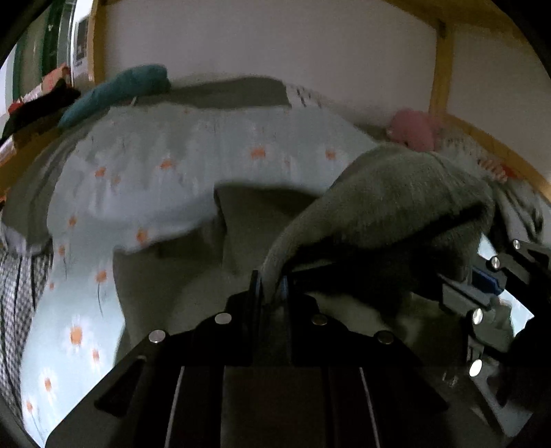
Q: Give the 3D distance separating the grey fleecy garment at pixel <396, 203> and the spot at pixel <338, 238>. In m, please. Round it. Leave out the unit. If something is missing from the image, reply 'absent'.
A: 0.03
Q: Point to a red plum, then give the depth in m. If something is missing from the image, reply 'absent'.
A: absent
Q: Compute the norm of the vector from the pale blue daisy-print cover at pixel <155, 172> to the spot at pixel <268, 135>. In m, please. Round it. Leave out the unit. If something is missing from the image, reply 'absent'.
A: 0.20
